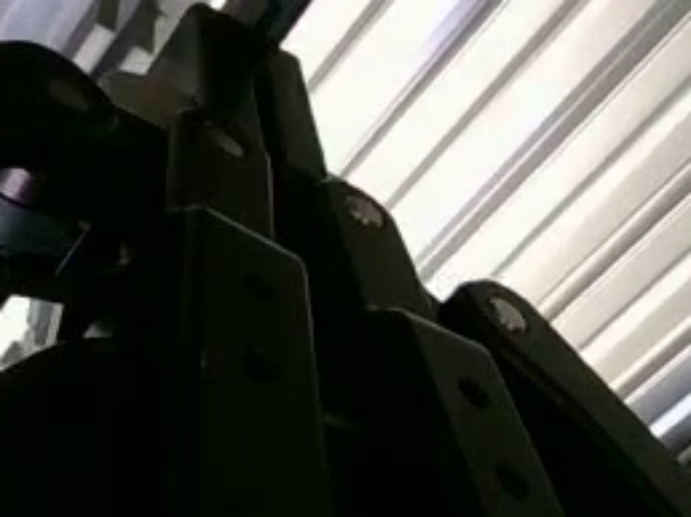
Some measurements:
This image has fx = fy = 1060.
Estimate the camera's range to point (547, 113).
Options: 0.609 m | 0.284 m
0.284 m

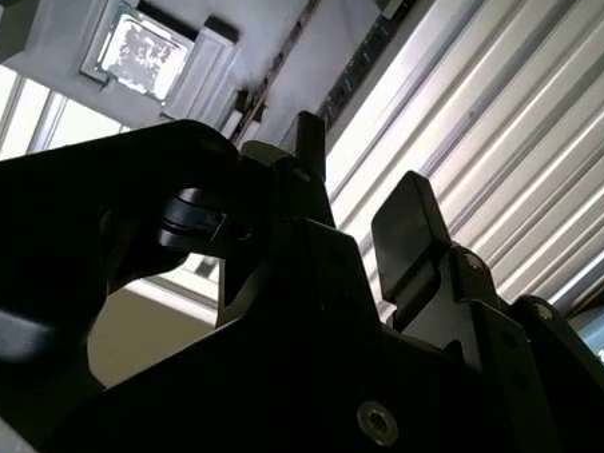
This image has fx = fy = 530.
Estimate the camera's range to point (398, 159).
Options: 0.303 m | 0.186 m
0.303 m

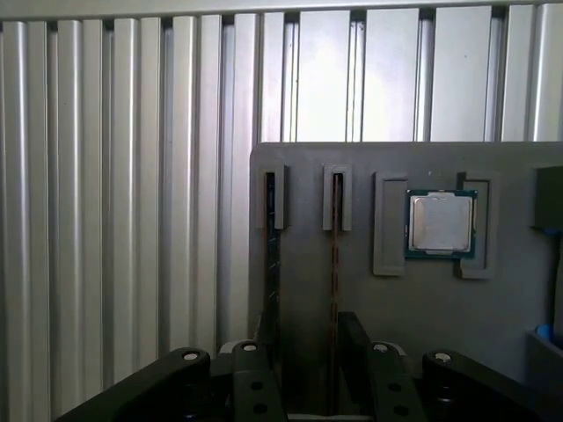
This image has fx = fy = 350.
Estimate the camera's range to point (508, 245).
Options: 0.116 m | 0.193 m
0.193 m

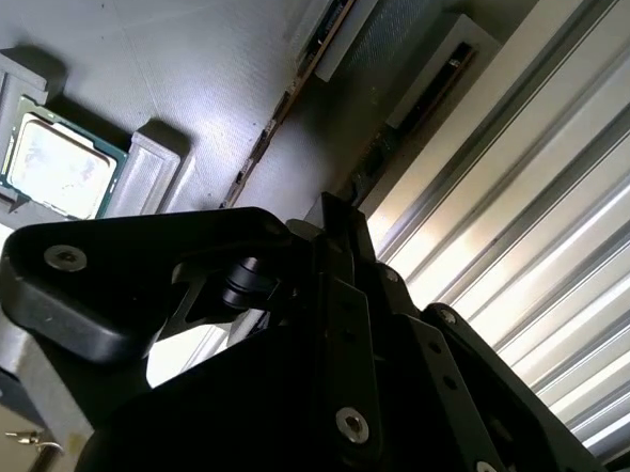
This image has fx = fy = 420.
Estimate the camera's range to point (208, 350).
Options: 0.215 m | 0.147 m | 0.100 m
0.215 m

